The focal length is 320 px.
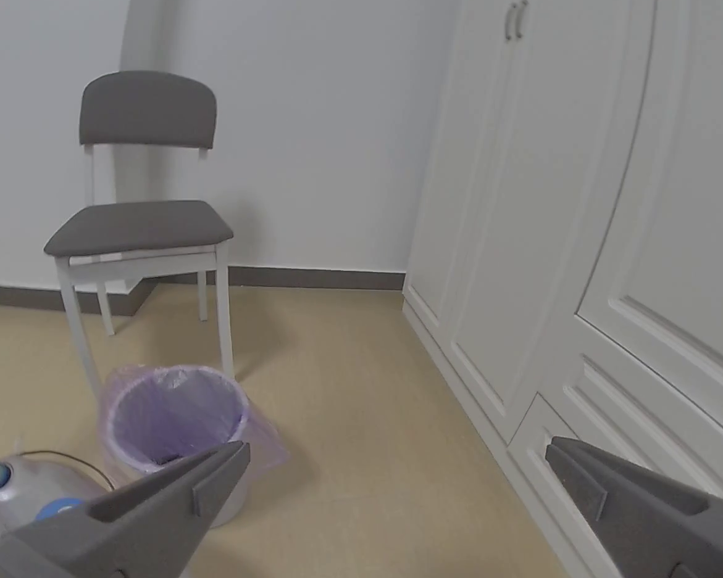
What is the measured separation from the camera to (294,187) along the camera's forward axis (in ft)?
4.100

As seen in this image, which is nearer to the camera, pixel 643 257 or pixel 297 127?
pixel 643 257

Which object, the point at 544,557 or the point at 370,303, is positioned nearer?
the point at 544,557

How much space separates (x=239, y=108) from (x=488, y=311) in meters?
1.110

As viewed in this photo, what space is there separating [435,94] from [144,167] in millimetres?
1193

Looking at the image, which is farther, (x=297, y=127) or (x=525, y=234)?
(x=297, y=127)

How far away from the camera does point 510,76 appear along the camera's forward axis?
25.37 inches

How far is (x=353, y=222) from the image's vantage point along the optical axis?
1368 mm

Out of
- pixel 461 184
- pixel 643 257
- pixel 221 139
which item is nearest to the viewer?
pixel 643 257

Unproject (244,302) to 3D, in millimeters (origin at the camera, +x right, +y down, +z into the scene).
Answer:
(-467, 54, 1252)

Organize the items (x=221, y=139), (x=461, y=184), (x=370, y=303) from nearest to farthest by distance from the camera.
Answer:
(x=461, y=184), (x=221, y=139), (x=370, y=303)

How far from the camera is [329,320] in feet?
4.050

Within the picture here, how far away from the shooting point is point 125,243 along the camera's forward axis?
1.763 ft

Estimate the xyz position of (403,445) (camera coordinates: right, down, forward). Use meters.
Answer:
(0.098, 0.388, 0.740)

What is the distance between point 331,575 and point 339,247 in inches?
46.25

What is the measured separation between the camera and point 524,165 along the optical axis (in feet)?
2.058

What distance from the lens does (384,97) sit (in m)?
1.160

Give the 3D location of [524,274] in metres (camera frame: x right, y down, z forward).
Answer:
(0.348, -0.032, 0.633)

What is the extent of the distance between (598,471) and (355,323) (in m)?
1.179

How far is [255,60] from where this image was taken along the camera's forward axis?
100.4 cm

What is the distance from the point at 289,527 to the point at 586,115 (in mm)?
943

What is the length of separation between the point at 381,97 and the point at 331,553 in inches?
55.83

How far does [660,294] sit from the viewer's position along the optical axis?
0.339 meters
